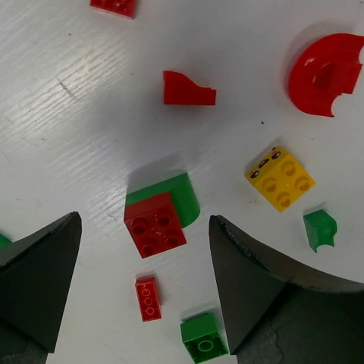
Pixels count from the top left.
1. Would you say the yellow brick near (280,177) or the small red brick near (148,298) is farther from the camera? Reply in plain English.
In terms of distance to the camera, between the yellow brick near (280,177) and the small red brick near (148,298) the larger belongs to the small red brick.
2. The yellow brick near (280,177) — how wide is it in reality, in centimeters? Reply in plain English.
Edge to edge, the yellow brick near (280,177) spans 3.9cm.
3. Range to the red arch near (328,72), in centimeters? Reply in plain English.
In this image, the depth of the red arch near (328,72) is roughly 17.7cm.
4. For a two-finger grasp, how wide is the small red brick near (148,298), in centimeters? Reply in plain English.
The physical width of the small red brick near (148,298) comes out to 1.8cm.
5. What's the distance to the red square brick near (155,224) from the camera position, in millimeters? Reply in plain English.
The distance from the camera to the red square brick near (155,224) is 187mm.
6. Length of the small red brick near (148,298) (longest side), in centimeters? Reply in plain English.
The longest visible dimension of the small red brick near (148,298) is 3.7cm.
